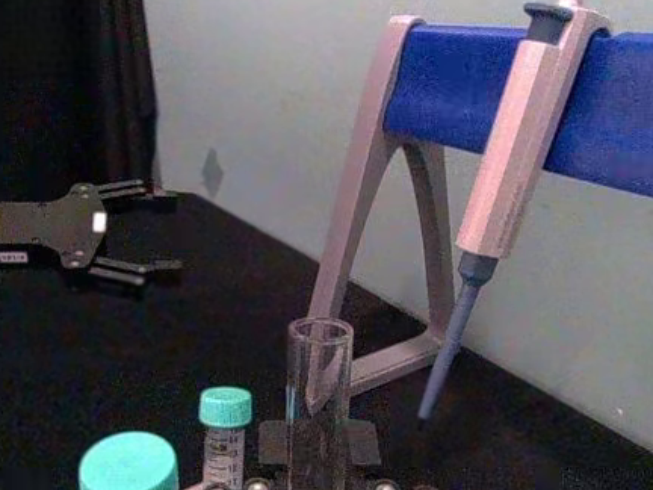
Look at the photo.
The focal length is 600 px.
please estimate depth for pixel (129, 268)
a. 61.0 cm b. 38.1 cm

b.

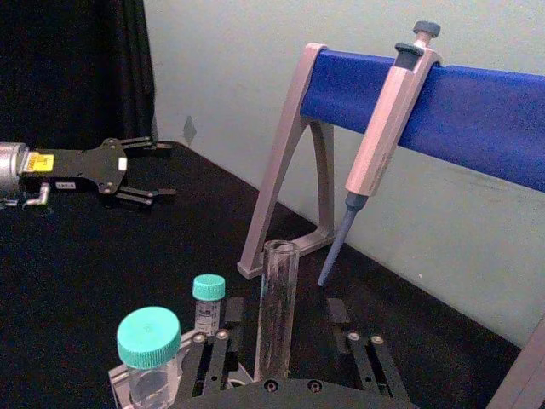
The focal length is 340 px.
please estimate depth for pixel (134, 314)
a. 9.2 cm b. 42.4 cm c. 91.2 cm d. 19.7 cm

d.

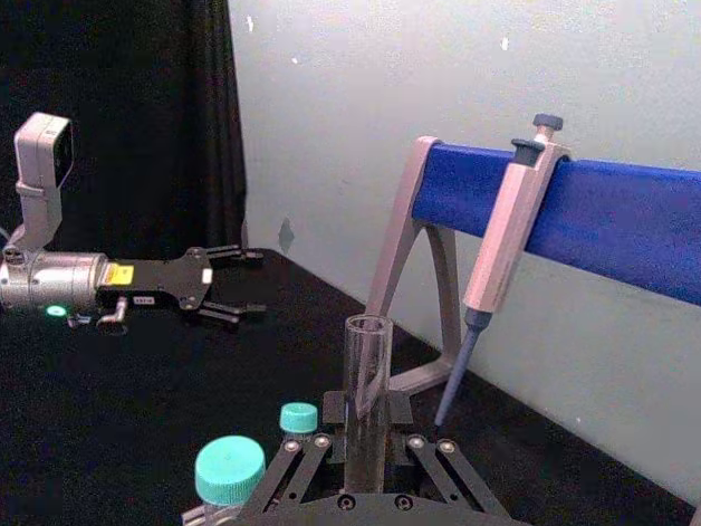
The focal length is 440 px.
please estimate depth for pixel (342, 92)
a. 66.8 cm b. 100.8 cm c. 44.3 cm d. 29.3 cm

a.

